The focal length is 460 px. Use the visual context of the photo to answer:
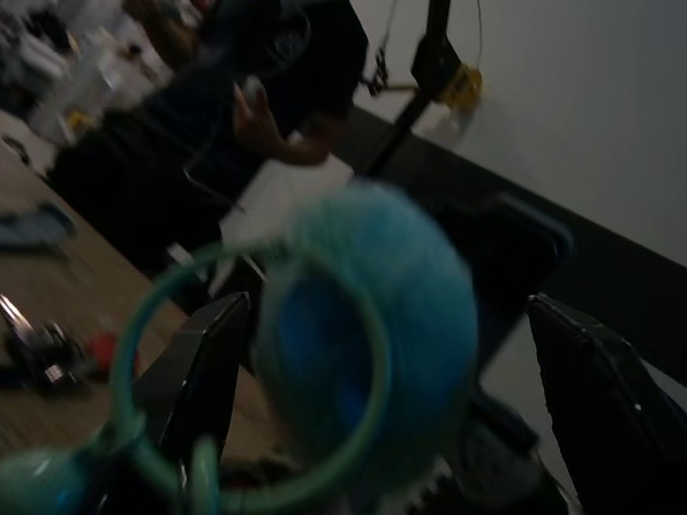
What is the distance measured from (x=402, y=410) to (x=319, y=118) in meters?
1.105

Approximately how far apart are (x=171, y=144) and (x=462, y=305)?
92.8 cm

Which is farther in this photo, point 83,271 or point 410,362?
point 83,271

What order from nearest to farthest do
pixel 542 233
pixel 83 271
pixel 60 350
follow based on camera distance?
1. pixel 542 233
2. pixel 60 350
3. pixel 83 271

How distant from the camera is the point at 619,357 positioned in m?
0.077

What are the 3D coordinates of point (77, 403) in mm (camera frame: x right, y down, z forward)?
(-175, 97, 307)

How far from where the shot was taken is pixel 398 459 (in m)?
0.088

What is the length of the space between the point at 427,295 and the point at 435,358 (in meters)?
0.012

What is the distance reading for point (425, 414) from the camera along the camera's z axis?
3.37 inches

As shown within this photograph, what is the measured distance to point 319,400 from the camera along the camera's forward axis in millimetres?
89

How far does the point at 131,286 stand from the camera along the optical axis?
0.497 m

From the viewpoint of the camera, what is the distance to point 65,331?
33.5 centimetres

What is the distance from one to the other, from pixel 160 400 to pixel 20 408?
0.271m

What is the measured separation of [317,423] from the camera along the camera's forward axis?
0.292ft

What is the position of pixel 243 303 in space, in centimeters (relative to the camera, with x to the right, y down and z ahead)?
(-2.2, 1.0, 10.4)

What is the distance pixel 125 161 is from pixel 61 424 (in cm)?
69.8

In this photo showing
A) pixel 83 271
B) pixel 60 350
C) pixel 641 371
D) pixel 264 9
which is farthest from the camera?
pixel 264 9

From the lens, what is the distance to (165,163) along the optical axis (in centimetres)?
88.9

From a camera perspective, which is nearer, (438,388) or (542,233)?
(438,388)

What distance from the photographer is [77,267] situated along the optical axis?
0.457 metres

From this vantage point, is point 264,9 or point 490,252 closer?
point 490,252

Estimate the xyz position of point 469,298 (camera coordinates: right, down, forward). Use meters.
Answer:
(0.026, 0.009, 0.096)

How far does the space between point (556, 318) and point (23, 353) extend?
32.8 cm
